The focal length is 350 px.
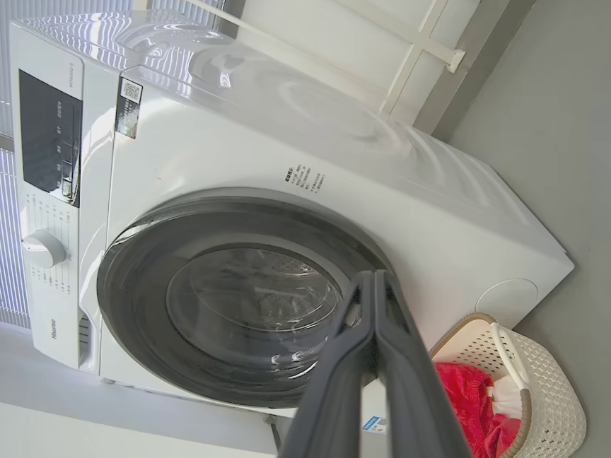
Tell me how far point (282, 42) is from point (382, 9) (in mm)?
334

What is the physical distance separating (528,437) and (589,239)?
0.331 metres

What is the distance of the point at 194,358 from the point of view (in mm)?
642

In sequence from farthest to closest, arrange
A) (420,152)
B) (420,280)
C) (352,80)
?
(352,80)
(420,152)
(420,280)

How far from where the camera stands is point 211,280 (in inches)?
22.11

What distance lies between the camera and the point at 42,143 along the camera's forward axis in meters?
0.478

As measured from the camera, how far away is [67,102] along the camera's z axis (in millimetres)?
439

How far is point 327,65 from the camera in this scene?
44.73 inches

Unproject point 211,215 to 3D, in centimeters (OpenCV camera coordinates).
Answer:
(-11.1, -1.7, 44.2)

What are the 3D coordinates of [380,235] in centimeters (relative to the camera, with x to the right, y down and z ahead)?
(10.4, 0.8, 47.2)

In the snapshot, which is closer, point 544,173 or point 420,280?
point 420,280

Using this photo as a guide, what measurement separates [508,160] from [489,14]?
54.2 cm

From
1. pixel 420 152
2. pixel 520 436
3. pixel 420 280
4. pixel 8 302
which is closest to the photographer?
pixel 520 436

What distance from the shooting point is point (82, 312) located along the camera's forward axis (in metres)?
0.633

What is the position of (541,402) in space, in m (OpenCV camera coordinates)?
(0.270, 0.202, 0.362)

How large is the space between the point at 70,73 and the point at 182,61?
134 mm

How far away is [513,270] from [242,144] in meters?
0.420

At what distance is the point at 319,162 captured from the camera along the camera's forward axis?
0.428m

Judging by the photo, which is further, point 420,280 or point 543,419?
point 420,280

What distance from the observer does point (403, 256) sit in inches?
19.22

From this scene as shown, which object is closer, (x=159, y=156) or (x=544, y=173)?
(x=159, y=156)

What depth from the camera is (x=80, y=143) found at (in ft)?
1.520

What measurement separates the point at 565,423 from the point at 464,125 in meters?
0.924
